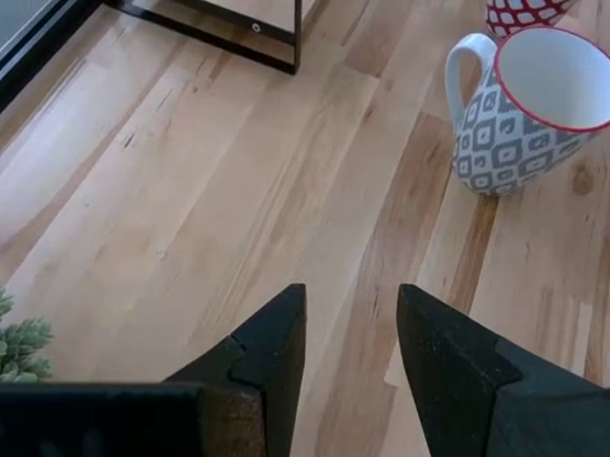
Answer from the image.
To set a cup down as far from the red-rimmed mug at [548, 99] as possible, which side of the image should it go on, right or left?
Left.

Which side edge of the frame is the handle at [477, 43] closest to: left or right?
Right.

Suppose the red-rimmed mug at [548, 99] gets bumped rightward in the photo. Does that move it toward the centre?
No.

